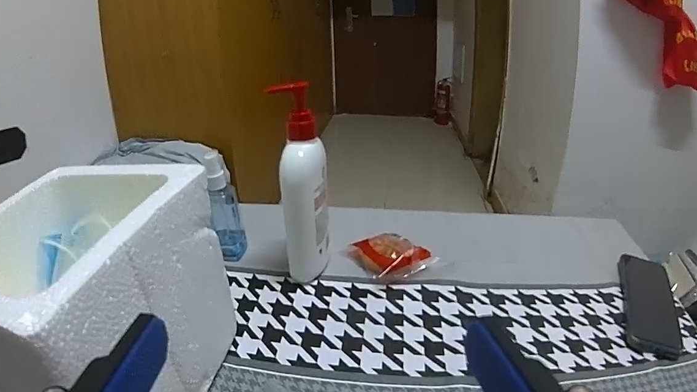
The real-world distance between the red snack packet at (391, 255) and the houndstooth tablecloth at (376, 321) is approximately 80 mm.
The distance of the white foam box at (82, 302) from the little blue spray bottle at (226, 217) is about 276 mm.
The maximum extent of the red snack packet at (391, 255) is roughly 100 mm.
